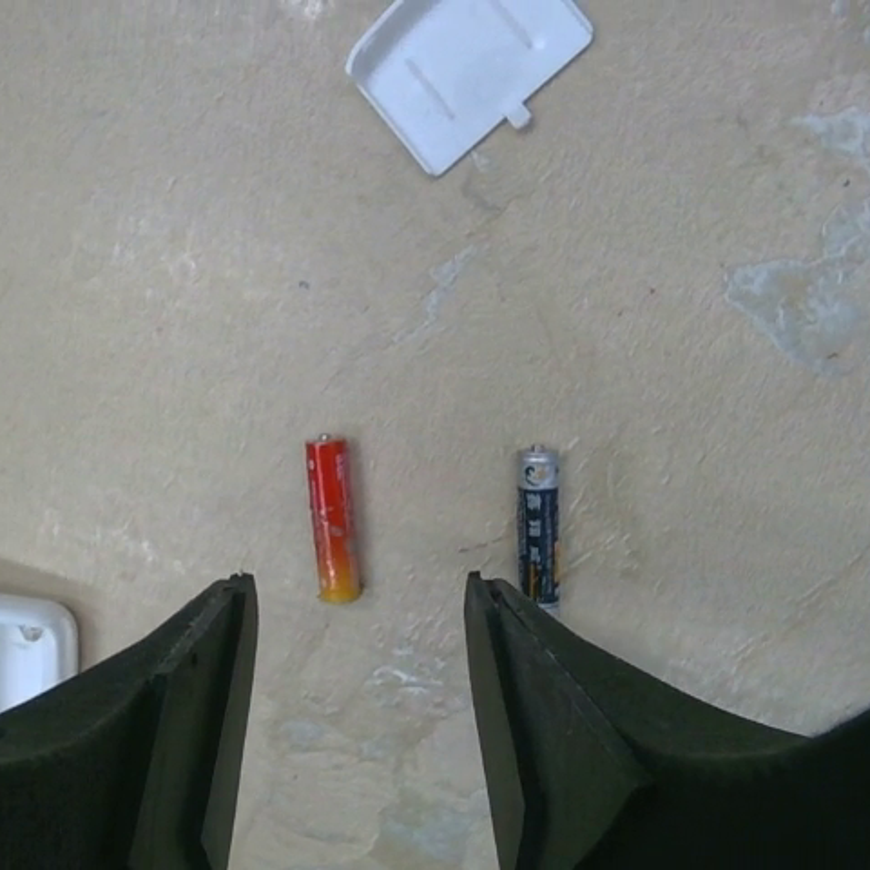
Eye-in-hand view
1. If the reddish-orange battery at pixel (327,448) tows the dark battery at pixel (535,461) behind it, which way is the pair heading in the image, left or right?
left
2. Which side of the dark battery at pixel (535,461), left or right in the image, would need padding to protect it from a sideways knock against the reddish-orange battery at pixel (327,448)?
left
